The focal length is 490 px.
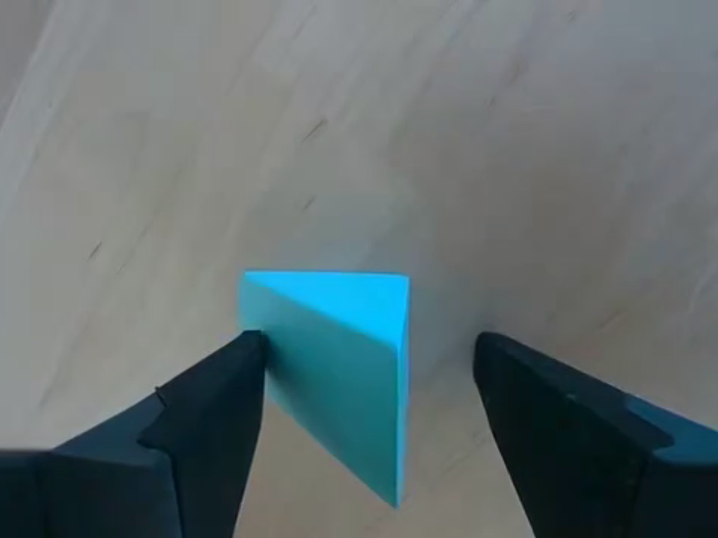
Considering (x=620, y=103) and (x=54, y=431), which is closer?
(x=620, y=103)

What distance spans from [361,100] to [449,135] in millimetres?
20

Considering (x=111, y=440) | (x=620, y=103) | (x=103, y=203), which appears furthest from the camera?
(x=103, y=203)

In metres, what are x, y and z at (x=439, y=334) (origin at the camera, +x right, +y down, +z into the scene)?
(0.018, 0.015, 0.112)

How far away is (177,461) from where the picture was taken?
2.29 inches

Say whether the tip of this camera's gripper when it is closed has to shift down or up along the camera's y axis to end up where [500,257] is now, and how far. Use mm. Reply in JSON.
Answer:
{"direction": "up", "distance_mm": 23}

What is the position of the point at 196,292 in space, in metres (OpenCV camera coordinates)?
(-0.041, 0.006, 0.120)

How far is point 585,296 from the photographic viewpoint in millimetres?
105

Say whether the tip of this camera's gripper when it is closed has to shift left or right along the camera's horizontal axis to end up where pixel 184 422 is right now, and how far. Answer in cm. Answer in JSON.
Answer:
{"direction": "left", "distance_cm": 2.5}

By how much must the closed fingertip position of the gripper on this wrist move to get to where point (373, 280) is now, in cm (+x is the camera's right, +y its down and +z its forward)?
(0.2, -1.8, 0.0)

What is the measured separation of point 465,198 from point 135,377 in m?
0.099

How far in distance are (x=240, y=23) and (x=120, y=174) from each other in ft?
0.153

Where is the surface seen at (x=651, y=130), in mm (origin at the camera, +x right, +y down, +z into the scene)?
(55, -26, 96)

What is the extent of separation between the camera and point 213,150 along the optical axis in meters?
0.111

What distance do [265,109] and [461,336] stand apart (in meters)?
0.067

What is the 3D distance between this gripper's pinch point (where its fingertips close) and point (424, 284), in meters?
0.021

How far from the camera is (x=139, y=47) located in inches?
4.26

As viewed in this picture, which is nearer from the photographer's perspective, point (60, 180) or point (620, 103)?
point (620, 103)

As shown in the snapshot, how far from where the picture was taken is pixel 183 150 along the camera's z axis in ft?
0.368

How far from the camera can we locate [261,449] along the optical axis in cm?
12.7

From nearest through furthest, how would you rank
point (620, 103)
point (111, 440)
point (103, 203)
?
point (111, 440) → point (620, 103) → point (103, 203)

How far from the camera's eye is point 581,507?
6.8cm

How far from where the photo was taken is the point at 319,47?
10.2 cm

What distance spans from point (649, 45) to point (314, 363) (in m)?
0.087

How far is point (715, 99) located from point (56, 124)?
14.3 centimetres

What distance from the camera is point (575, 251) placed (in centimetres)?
10.3

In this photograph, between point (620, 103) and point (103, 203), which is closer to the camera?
point (620, 103)
